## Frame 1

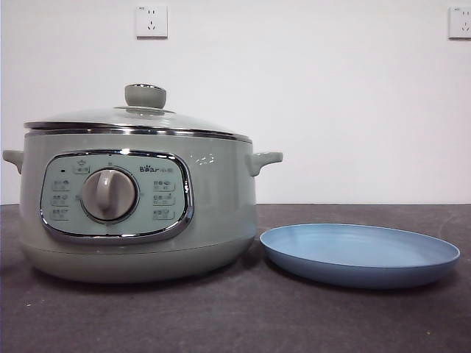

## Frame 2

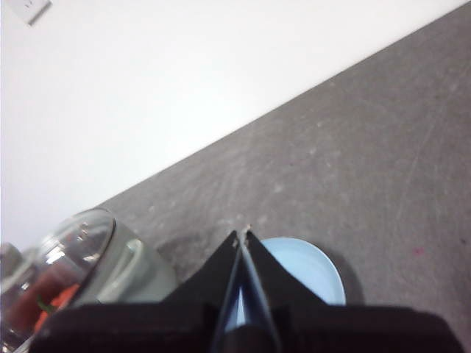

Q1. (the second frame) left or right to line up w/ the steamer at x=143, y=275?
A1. Left, judging by the image.

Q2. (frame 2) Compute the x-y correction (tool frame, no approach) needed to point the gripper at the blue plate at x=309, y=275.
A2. Jog 0.071 m right and 0.149 m down.

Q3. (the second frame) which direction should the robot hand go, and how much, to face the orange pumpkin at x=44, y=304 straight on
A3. Jog 0.255 m left and 0.241 m down.

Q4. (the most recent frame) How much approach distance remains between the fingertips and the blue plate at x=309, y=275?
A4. 0.167 m or so.

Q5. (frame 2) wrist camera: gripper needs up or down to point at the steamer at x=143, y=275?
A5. Down, in its own frame.

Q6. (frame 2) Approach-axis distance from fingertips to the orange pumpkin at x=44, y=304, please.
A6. Roughly 0.227 m ahead of the tips.

